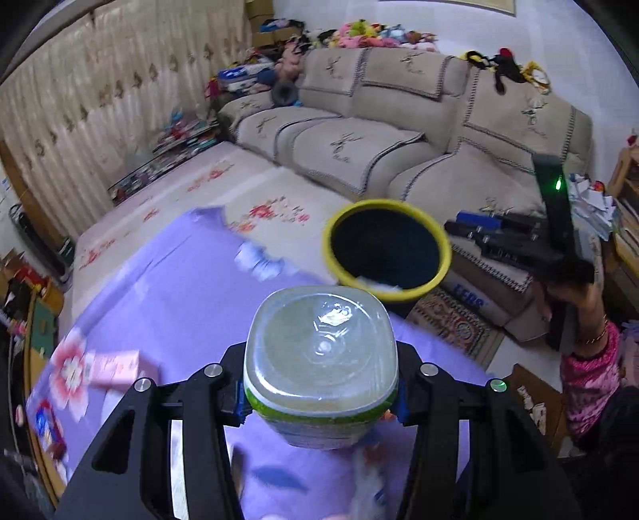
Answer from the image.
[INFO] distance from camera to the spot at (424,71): 98cm
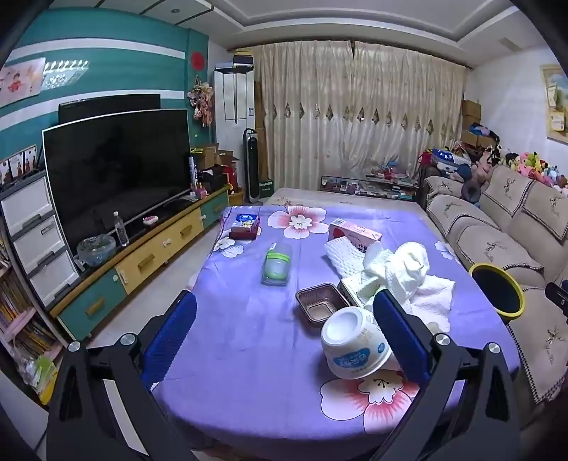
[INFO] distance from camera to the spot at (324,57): 214cm
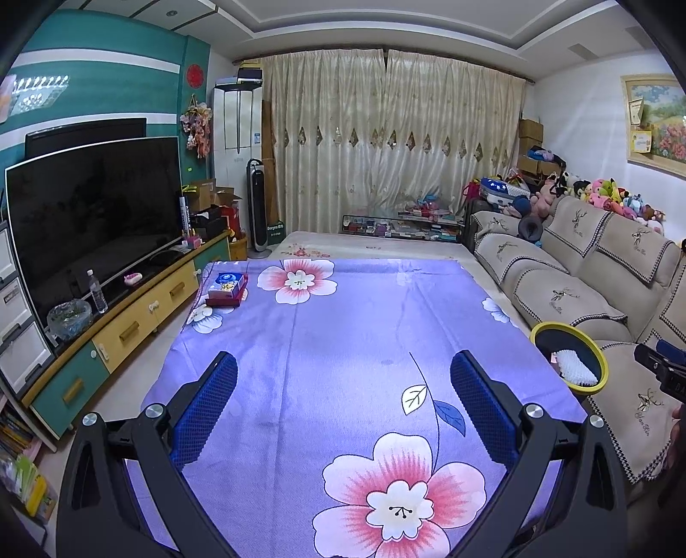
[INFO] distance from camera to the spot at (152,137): 129cm
